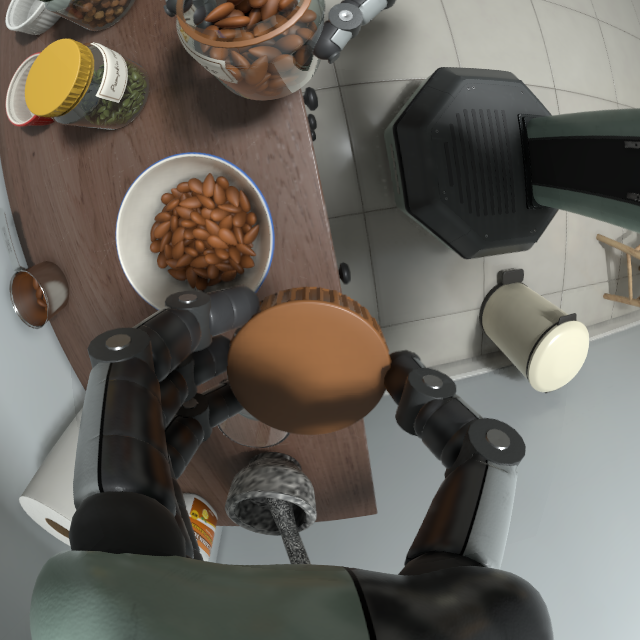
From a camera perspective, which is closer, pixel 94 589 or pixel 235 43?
pixel 94 589

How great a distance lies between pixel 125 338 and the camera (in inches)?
2.83

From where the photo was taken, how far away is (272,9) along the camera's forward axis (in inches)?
5.12

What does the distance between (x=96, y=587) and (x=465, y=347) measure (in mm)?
1279

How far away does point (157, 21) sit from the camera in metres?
0.202

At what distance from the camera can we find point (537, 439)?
0.753 metres

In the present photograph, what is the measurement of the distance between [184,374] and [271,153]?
0.251 metres

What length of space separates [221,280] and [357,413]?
217mm

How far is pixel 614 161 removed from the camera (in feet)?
1.135

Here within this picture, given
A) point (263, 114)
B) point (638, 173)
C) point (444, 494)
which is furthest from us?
point (638, 173)

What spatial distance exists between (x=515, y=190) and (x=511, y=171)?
51 mm

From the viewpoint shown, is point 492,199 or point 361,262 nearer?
point 492,199

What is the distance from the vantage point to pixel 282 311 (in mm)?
115

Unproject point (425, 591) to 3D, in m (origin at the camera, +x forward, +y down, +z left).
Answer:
(0.029, 0.035, -0.014)

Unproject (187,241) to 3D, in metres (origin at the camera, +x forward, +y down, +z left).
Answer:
(0.284, -0.076, 0.128)

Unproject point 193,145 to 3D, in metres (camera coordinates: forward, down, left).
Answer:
(0.271, -0.176, 0.127)

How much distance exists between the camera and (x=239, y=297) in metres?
0.112

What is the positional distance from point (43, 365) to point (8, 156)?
0.986ft

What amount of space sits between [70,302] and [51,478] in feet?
0.771

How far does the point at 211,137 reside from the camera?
0.269 m

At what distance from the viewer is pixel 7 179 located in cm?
25.6

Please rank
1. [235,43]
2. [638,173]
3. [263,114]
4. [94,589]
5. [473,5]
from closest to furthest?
[94,589], [235,43], [263,114], [638,173], [473,5]

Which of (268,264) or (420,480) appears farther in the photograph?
(420,480)
